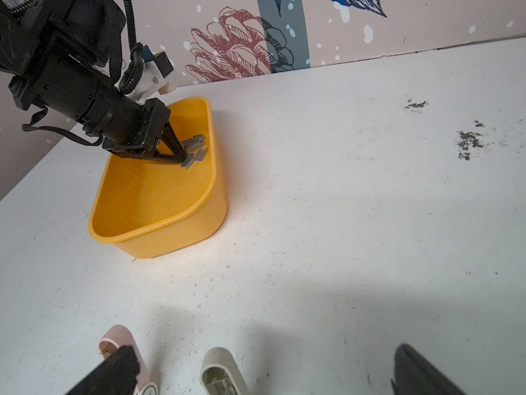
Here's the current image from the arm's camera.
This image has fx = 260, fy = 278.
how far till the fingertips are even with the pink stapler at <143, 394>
Approximately 71 millimeters
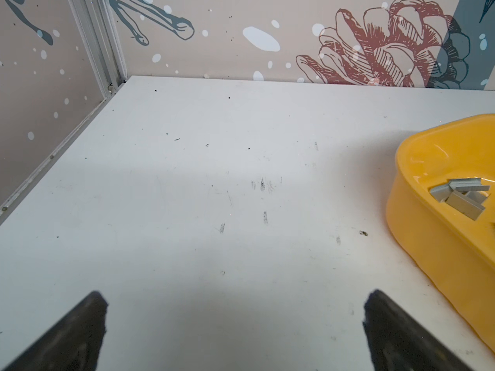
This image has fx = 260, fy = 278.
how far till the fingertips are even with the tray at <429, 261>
Approximately 69 millimeters
